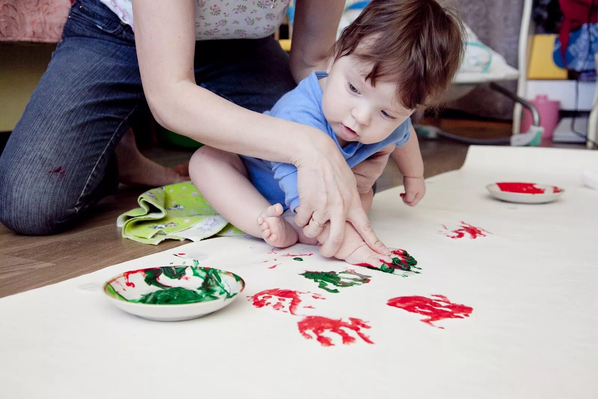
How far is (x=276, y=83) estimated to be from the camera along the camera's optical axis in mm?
1365

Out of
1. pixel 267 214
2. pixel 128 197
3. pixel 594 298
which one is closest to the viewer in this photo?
pixel 594 298

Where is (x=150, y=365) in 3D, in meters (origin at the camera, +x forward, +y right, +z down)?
(0.56, -0.15, 0.17)

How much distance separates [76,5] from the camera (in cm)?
128

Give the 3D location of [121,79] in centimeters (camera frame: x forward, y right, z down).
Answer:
(119, -38, -26)

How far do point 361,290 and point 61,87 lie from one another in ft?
2.53

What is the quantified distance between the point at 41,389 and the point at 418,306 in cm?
45

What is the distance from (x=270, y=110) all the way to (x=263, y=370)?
0.84 m

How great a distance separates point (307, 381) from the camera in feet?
1.77

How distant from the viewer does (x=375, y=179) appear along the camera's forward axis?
112 cm

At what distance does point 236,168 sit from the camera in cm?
106

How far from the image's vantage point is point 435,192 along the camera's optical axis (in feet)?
5.05

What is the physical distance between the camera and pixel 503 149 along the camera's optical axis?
2.04 m

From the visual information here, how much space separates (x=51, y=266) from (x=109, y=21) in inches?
23.4

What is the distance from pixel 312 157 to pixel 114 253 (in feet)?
1.26

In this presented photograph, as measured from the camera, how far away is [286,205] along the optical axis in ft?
3.45

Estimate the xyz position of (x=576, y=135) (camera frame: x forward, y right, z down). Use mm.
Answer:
(3105, 1545, -354)

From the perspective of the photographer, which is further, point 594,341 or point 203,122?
point 203,122

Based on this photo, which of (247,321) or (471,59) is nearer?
(247,321)

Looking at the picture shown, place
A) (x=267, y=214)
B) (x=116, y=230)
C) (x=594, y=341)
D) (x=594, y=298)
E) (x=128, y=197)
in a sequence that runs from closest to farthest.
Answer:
(x=594, y=341), (x=594, y=298), (x=267, y=214), (x=116, y=230), (x=128, y=197)

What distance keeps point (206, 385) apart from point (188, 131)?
19.5 inches

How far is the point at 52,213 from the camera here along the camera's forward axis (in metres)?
1.07

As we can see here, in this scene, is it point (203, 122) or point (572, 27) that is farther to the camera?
point (572, 27)
